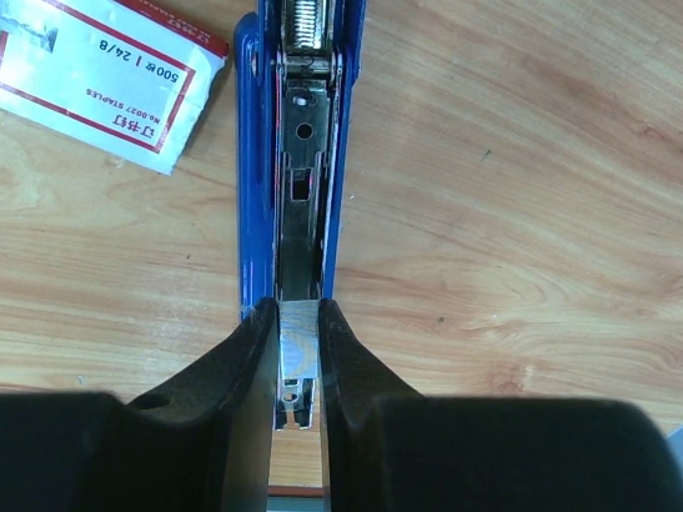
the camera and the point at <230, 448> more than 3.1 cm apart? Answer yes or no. yes
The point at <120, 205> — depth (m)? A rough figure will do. Close to 0.15 m.
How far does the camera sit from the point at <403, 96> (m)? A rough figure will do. The depth is 0.15 m.
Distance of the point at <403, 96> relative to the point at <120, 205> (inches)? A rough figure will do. It comes to 4 in.
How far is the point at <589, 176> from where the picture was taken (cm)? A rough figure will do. Its depth is about 18 cm.
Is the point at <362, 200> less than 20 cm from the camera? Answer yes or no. yes
